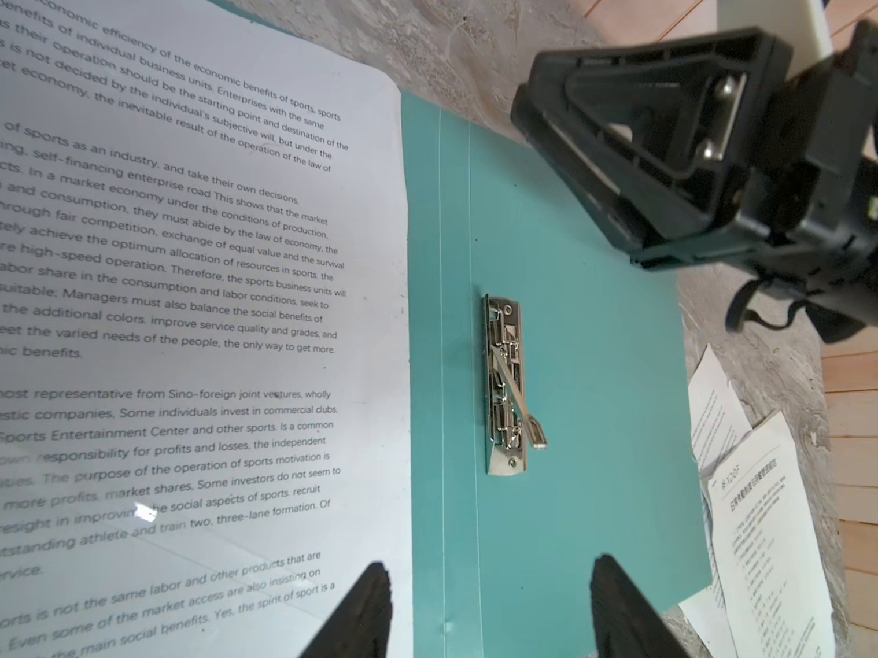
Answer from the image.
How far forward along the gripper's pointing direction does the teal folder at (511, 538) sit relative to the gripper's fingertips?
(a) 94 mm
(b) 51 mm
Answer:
a
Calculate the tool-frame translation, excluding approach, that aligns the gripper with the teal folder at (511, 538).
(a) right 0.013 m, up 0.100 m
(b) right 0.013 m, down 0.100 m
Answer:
b
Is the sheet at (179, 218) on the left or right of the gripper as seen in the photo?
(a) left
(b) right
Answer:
a
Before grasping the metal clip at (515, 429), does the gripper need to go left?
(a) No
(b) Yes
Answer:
a
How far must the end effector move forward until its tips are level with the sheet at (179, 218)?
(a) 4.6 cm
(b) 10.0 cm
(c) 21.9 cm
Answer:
b
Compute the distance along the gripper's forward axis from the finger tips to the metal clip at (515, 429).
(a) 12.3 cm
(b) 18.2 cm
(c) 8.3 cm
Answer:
a
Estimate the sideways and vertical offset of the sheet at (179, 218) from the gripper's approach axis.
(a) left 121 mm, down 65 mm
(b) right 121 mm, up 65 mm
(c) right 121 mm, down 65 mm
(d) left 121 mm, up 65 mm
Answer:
d
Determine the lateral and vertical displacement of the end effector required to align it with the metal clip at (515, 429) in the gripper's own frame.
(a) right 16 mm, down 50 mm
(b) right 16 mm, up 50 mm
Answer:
a
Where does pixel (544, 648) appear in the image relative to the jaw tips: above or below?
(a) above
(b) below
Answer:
b
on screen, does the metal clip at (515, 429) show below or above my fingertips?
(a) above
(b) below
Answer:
a
